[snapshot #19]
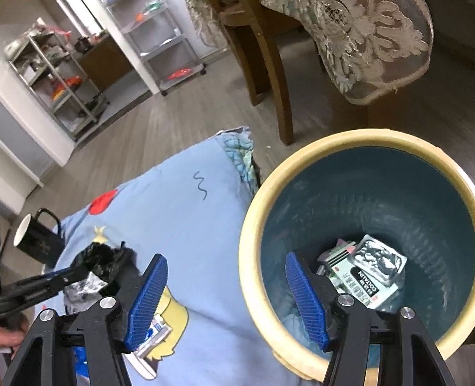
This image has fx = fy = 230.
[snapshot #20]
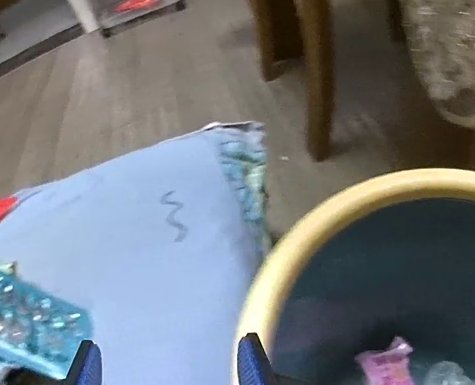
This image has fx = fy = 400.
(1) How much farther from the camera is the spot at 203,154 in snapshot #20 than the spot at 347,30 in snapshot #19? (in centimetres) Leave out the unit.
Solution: 20.1
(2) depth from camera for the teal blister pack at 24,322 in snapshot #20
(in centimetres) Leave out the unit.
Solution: 23.3
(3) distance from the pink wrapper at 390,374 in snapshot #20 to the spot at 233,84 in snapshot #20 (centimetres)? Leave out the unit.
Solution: 72.8
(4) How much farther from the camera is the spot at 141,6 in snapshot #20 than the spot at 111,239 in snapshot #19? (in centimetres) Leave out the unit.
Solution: 106.6
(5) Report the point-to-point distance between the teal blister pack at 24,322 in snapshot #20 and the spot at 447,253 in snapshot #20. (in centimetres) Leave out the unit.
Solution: 32.1
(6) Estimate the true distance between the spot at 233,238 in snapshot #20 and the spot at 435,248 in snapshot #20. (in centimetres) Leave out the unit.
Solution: 16.3
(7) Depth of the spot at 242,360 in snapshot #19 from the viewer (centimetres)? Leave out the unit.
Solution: 16.5
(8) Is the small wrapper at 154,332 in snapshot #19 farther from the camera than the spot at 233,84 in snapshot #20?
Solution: No.
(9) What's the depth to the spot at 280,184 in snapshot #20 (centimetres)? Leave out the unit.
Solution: 67.4
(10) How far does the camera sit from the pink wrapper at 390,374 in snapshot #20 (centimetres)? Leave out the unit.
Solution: 38.3
